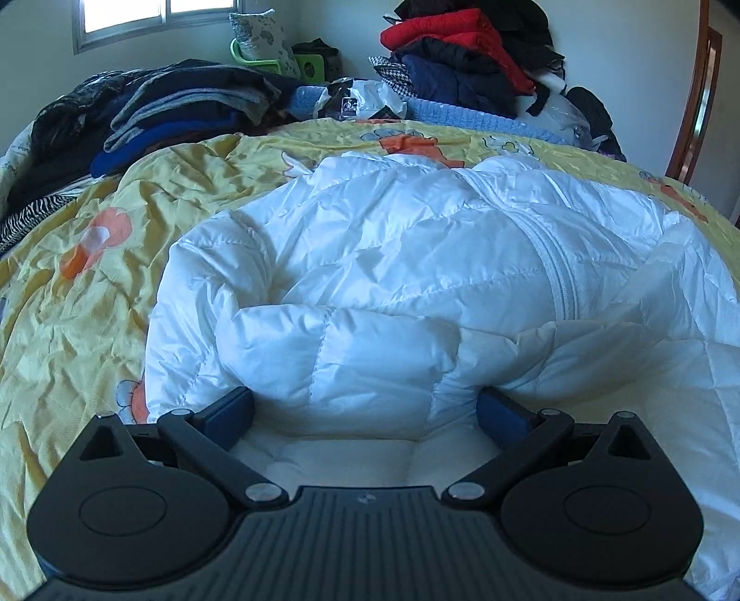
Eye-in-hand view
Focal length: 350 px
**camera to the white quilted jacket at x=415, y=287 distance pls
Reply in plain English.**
Approximately 14.7 centimeters.

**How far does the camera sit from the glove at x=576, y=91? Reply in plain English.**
I'd need a view that shows the glove, and this one doesn't.

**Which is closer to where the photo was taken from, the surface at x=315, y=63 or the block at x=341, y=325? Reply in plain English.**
I'd need a view that shows the block, and this one doesn't.

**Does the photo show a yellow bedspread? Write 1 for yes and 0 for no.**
1

